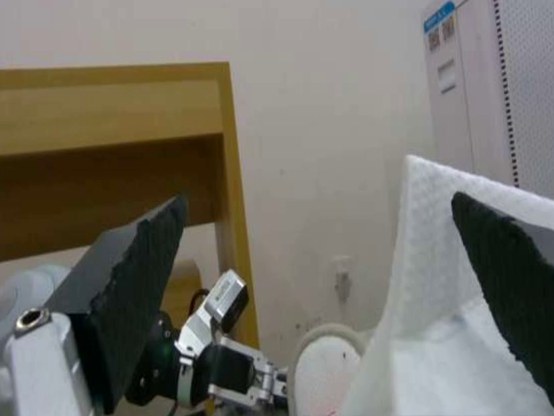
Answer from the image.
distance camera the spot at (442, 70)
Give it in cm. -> around 112.2 cm
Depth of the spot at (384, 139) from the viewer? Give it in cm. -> around 158.9 cm
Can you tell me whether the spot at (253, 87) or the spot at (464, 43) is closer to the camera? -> the spot at (464, 43)
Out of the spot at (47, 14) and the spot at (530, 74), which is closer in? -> the spot at (530, 74)
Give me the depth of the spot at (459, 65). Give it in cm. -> around 104.9 cm
